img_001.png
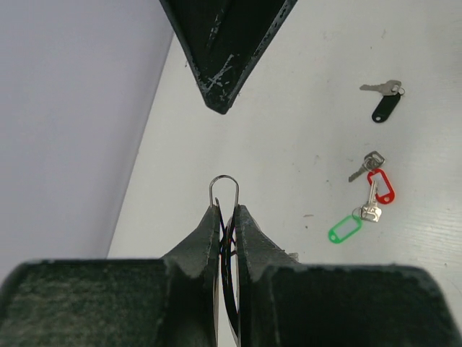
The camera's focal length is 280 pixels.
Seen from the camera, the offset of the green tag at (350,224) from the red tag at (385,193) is 39 millimeters to the left, 42 millimeters down and 15 millimeters forward.
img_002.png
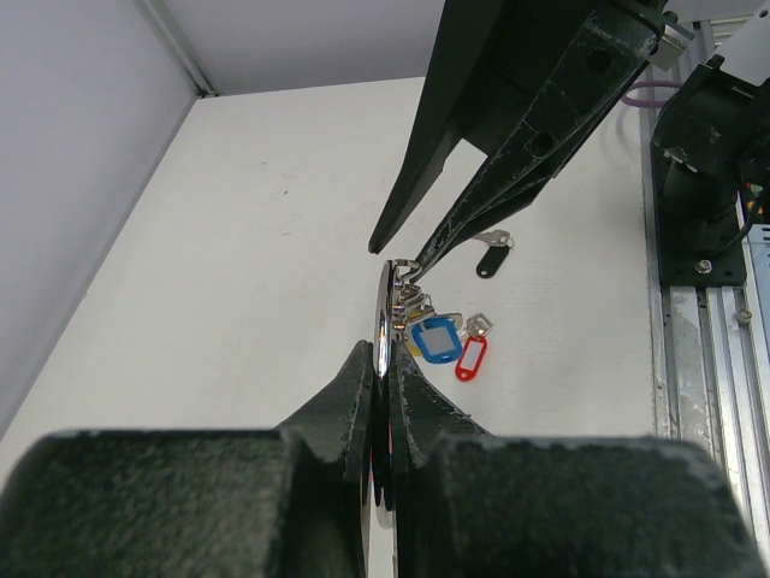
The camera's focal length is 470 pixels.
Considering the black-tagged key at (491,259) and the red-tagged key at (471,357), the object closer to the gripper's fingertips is the red-tagged key.
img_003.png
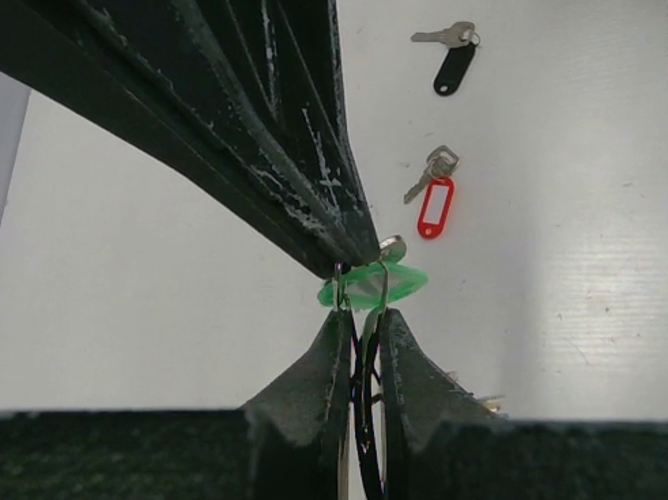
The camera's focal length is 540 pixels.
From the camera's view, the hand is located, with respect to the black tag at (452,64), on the left.
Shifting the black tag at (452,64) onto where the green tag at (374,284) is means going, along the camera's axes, 62 millimeters to the left, 157 millimeters down and 283 millimeters back.
